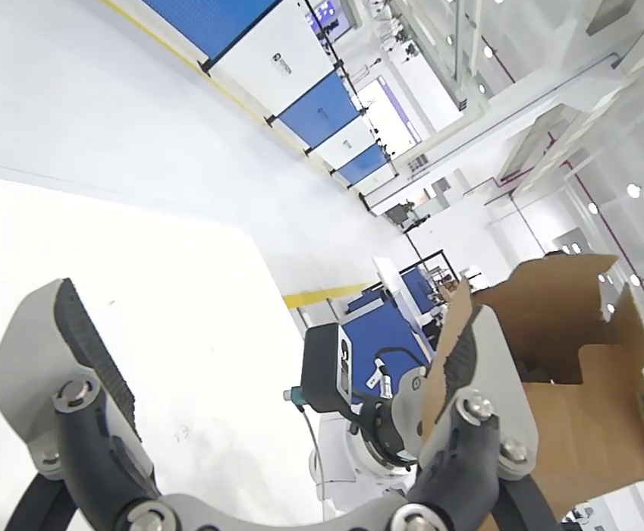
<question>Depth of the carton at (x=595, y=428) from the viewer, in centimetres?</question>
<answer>15.3 cm</answer>
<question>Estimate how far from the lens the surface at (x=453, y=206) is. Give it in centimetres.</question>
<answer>685.4 cm</answer>
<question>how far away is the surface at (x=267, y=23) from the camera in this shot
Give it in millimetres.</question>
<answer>3300 mm</answer>
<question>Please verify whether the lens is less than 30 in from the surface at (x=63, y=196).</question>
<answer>yes</answer>
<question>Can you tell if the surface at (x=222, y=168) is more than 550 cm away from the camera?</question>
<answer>no</answer>
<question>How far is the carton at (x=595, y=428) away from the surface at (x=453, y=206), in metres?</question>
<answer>7.150 m</answer>
